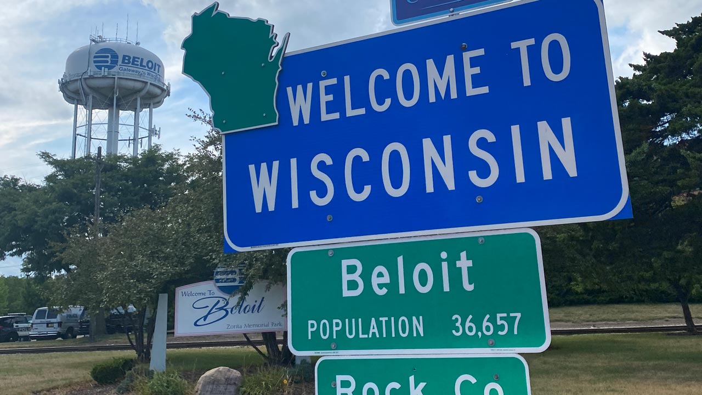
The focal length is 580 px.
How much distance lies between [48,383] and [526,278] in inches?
592

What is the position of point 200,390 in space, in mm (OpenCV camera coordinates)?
(-2637, 3377, 10188)

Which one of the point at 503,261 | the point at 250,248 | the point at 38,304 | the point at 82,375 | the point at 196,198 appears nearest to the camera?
the point at 503,261

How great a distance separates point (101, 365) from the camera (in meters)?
13.3

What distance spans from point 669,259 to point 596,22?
13.7 meters

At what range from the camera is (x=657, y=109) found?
46.8ft

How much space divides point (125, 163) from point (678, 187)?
3160 centimetres

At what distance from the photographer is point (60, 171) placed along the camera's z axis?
116 ft

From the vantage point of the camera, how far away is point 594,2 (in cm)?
183

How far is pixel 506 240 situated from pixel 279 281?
9647mm

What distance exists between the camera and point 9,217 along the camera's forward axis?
3253cm

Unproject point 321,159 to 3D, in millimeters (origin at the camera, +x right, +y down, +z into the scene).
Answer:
(-105, -135, 2084)

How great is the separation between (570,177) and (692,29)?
16256 mm

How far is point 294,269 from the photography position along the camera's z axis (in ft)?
6.66

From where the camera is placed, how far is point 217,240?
11.6 m

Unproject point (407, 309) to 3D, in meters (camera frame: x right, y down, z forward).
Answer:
(0.18, 0.35, 1.82)

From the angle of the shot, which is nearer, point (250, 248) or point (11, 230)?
point (250, 248)

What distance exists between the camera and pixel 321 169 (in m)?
2.08

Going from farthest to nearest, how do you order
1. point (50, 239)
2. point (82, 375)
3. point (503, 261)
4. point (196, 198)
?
1. point (50, 239)
2. point (82, 375)
3. point (196, 198)
4. point (503, 261)

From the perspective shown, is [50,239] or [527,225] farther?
[50,239]

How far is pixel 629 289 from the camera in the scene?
1680cm

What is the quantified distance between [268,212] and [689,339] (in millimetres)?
18589
